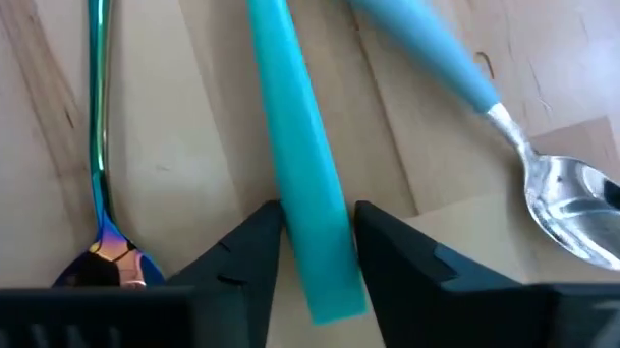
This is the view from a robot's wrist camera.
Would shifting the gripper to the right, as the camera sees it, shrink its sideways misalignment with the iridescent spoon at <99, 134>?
No

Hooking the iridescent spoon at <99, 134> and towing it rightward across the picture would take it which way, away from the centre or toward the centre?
Toward the centre

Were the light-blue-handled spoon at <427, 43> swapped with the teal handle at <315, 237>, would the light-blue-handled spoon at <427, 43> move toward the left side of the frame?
Yes

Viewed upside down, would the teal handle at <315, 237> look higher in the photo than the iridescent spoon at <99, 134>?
Yes

